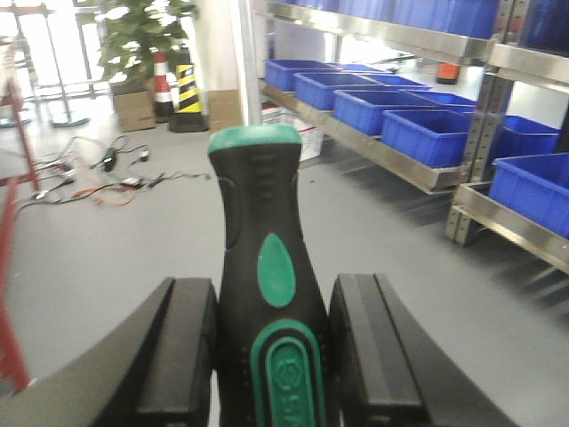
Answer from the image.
What is the distance between the camera and the spot at pixel [480, 108]? Reply in plain English.
Answer:
It's 5.6 ft away.
From where the camera is, is the spot at pixel [190, 126] the more distant one compared to the spot at pixel [481, 351]? (Y/N)
Answer:
Y.
What distance separates the spot at pixel [502, 392] from the spot at pixel [481, 351]? Reply in plain English.
Answer:
The distance is about 0.5 ft.
If you measured straight from the spot at pixel [91, 200] to the spot at pixel [312, 175] with a ruler, what would you get? Reply in plain English.
Answer:
4.1 ft
How much greater is the camera distance to the spot at pixel [312, 175] than to the spot at pixel [502, 392]? Reply in plain English.
Answer:
About 4.3 ft.
Which is closer: the spot at pixel [91, 200], the spot at pixel [24, 282]? Reply in plain English.
Answer:
That would be the spot at pixel [24, 282].
